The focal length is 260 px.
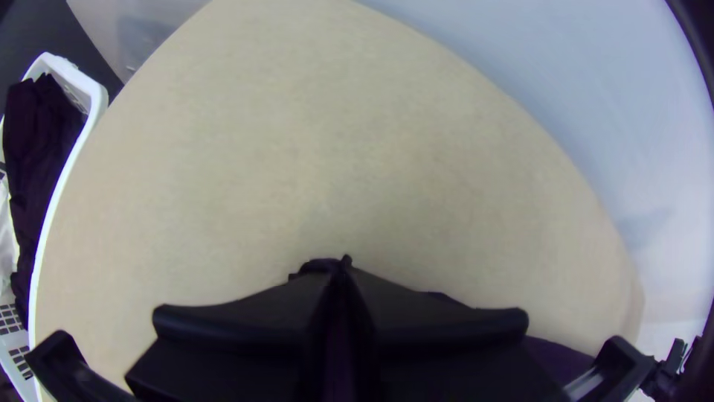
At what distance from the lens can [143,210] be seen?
14.4cm

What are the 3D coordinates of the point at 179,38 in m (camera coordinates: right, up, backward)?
(-0.156, 0.164, -0.175)

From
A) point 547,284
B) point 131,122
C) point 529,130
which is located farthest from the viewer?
point 529,130

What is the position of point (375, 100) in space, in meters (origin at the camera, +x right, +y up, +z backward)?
(0.029, 0.083, -0.190)

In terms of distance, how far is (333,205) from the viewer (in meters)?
0.168

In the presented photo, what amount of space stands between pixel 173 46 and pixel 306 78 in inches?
5.63

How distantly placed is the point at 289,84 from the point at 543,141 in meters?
0.283

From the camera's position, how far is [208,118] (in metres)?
0.165

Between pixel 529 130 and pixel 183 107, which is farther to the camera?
pixel 529 130

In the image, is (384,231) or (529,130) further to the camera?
(529,130)

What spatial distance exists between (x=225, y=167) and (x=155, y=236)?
71 millimetres

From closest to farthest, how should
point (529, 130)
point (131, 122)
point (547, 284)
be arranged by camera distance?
point (131, 122), point (547, 284), point (529, 130)

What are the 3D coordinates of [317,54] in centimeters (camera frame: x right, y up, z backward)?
(-1.8, 12.8, -19.1)

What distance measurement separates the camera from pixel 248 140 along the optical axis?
0.167 meters

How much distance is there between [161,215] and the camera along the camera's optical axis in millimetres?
147

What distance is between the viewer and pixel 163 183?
0.495 ft

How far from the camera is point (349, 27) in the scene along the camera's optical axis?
204 mm

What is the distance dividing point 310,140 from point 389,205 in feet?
0.232

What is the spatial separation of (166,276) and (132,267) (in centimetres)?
3.3

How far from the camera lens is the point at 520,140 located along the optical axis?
0.704ft

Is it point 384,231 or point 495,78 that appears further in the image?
point 495,78

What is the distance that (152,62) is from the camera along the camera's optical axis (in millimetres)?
166

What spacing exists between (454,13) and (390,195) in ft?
0.693
